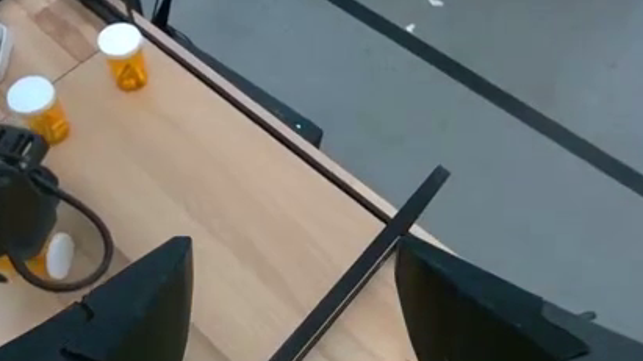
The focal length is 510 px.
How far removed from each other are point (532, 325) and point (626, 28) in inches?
88.89

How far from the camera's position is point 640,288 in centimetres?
150.7

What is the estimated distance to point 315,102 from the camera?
1.687 m

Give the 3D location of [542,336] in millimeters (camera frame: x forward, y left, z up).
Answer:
(69, -28, -20)

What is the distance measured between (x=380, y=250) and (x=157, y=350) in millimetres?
292

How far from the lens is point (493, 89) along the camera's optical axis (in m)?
1.788

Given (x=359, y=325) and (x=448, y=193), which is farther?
(x=448, y=193)

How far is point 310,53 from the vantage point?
178.3 cm

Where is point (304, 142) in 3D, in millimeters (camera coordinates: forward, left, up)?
(576, 21, 42)

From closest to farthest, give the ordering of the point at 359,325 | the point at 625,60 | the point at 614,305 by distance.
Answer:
the point at 359,325, the point at 614,305, the point at 625,60

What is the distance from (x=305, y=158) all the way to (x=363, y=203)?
8.0 cm

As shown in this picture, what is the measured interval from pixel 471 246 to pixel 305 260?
111.2cm

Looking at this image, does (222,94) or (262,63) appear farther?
(262,63)

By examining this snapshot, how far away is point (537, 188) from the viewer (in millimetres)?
1626

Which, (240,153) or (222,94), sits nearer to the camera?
(240,153)

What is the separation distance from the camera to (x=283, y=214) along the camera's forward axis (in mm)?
509

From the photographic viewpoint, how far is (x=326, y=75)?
174.5 cm

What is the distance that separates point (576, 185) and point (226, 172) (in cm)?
141.1

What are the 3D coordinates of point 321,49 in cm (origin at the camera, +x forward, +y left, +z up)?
(179.6, 0.5, 46.0)

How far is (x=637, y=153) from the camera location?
1725mm

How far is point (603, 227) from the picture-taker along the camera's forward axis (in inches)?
62.43

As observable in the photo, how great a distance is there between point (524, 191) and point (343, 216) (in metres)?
1.242

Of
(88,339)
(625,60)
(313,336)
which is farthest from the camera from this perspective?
(625,60)
